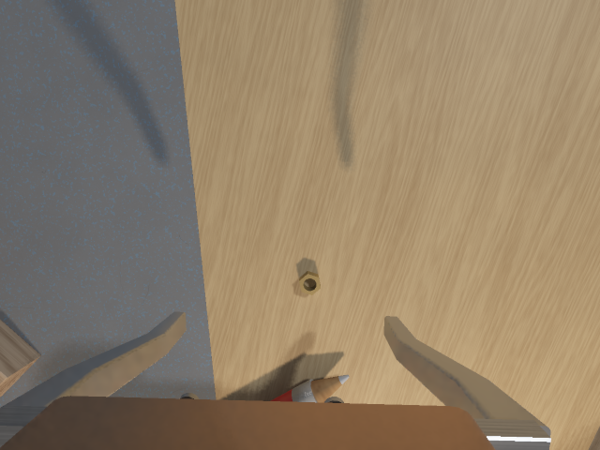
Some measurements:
Give the depth of the nut at 309,289 relative to the camera.
[A] 94 millimetres [B] 189 millimetres
B
How far is the spot at pixel 569,228 to the nut at 309,289?
[A] 168 millimetres [B] 662 millimetres [C] 333 millimetres [D] 85 millimetres
A
Tell me by how much the spot at pixel 143,321 is farther from the camera than the spot at pixel 521,137.
[A] 28 millimetres [B] 45 millimetres
A
